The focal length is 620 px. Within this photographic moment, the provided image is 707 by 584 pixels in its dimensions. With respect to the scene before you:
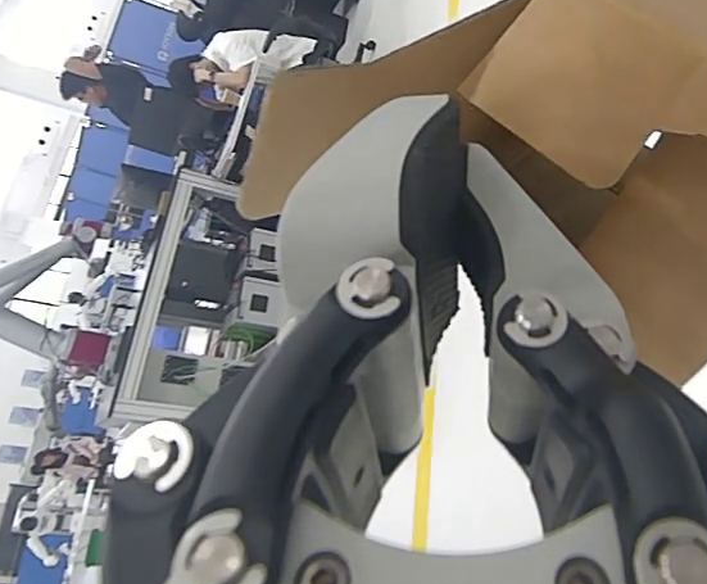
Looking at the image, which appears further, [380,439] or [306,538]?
[380,439]

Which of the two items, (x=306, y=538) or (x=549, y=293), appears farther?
(x=549, y=293)

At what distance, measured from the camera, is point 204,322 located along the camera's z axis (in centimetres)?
363.2

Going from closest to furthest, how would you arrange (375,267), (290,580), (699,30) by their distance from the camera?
(290,580) → (375,267) → (699,30)

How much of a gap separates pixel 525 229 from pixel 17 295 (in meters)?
3.74

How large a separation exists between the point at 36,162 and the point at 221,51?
150.14 inches

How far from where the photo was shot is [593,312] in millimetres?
89

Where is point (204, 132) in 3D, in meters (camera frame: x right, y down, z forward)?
(-0.789, -0.831, 3.284)

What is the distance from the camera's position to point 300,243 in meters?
0.10

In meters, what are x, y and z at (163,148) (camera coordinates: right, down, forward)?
(-1.002, -0.752, 3.320)

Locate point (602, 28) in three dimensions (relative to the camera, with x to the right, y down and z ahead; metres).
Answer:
(0.052, -0.055, 0.117)

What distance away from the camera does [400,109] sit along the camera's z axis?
11.2cm

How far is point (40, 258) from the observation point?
3.36 meters

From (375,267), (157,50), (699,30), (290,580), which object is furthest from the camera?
(157,50)

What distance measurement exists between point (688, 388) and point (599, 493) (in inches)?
20.61

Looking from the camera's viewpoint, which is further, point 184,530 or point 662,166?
point 662,166

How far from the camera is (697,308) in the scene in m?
0.14

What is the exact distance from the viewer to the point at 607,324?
0.288 ft

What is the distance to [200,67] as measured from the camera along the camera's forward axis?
10.698 ft

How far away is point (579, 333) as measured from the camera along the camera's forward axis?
8.3cm

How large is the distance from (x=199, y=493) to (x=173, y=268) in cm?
364.9

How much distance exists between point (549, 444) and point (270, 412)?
38 millimetres
